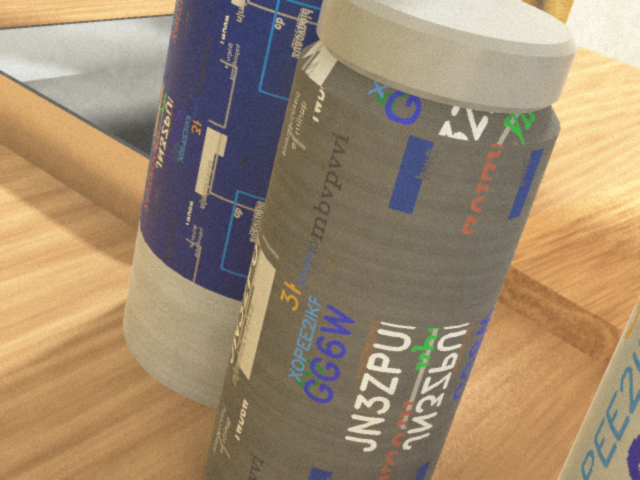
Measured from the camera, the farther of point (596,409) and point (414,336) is point (414,336).
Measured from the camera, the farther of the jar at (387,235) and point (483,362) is point (483,362).
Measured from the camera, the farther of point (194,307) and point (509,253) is point (194,307).
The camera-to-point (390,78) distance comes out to 19.2 centimeters.
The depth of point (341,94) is 19.8 centimeters.
